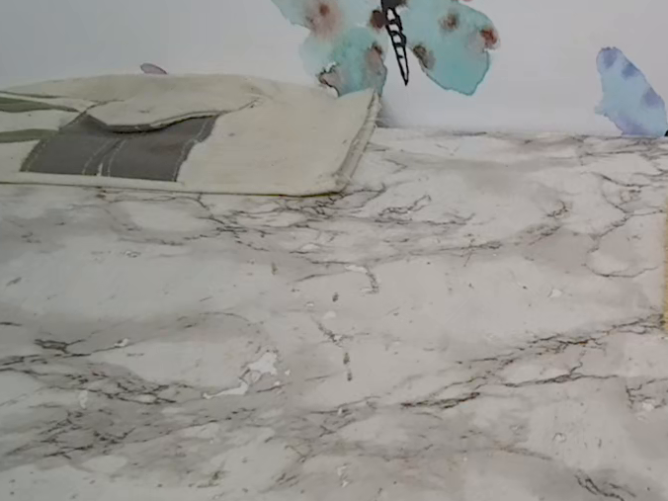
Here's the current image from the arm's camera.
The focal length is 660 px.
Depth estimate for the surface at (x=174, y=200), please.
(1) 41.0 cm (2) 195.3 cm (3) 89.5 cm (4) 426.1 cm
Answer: 1
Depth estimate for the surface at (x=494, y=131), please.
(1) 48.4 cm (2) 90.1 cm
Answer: 1
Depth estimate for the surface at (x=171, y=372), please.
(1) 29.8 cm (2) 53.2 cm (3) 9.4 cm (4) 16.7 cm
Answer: 1
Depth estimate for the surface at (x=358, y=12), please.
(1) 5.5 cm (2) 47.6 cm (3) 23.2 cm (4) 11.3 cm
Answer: 2
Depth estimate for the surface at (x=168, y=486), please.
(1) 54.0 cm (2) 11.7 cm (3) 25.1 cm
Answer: 3
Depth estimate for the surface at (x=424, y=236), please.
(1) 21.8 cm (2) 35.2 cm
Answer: 2
